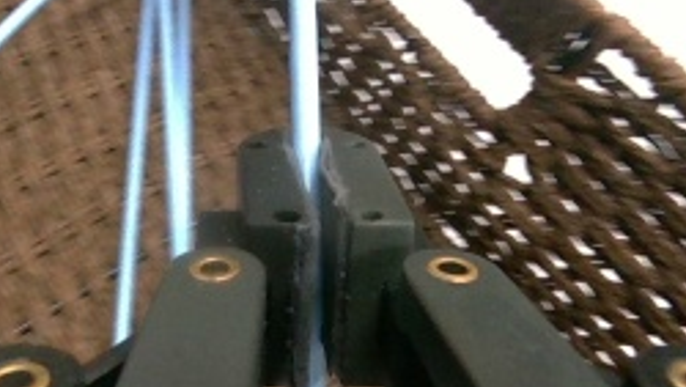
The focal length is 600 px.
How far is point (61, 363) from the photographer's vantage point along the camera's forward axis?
60 millimetres

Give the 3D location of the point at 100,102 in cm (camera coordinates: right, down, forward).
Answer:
(-9.8, -3.7, 23.3)

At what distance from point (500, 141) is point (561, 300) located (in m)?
0.063

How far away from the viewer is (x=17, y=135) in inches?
8.39

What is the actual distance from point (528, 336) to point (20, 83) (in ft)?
0.730

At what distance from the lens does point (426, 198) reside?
0.255m

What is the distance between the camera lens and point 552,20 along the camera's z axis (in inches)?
7.66

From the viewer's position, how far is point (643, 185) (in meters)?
0.196

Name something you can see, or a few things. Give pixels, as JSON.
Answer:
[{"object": "blue hanger", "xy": [305, 53]}]

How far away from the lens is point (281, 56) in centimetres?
28.0

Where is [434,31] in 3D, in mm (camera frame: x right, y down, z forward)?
(35, -64, 247)

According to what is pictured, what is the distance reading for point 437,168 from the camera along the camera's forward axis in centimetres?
24.3

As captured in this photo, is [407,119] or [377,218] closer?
[377,218]

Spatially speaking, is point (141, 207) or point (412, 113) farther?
point (412, 113)

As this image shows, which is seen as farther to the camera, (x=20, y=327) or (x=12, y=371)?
(x=20, y=327)

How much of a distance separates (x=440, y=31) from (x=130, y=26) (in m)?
0.132

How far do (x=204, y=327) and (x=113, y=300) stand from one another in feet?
0.490

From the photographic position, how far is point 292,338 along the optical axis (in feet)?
0.287
